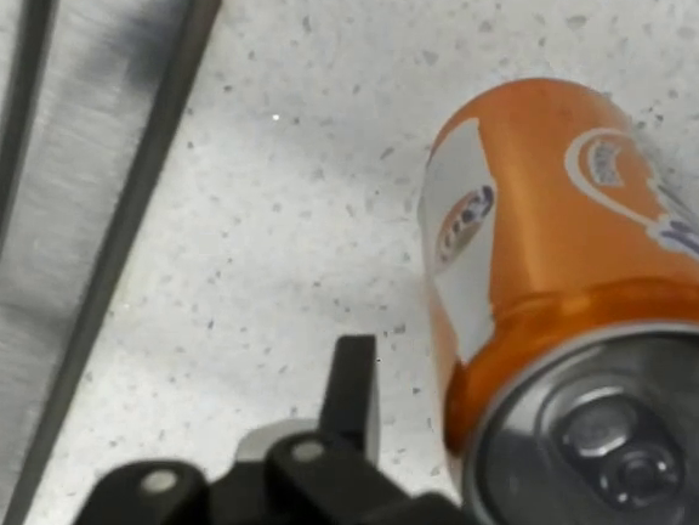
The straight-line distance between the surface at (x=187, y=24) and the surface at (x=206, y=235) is 54 mm.
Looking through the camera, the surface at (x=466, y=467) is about 137 mm away.
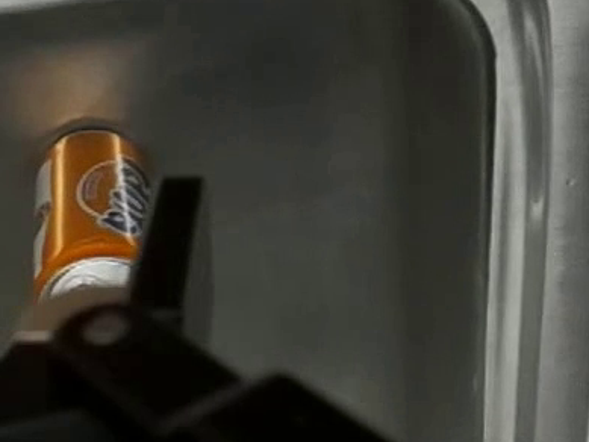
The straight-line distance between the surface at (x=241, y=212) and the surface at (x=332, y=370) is 125 mm.
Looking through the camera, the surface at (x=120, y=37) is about 521 mm away.
